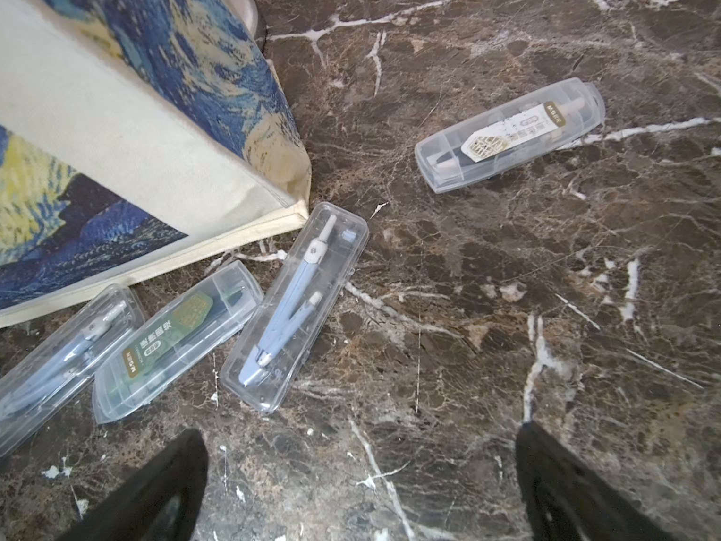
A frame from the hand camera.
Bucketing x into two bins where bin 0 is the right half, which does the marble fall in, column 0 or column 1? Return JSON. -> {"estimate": "column 0"}
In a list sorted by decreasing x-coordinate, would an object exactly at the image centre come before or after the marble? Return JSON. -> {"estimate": "after"}
